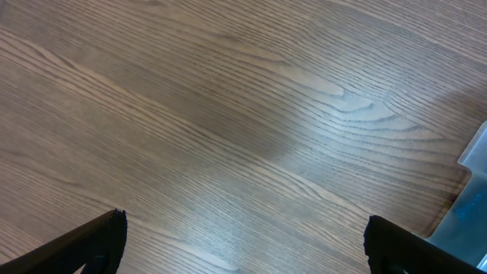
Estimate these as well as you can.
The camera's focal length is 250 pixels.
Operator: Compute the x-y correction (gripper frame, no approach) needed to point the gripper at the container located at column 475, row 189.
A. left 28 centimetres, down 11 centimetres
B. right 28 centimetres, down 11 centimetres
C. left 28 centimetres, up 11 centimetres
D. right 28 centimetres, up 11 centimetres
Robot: B
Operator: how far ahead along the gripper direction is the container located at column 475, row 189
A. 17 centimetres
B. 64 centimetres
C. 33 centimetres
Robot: A
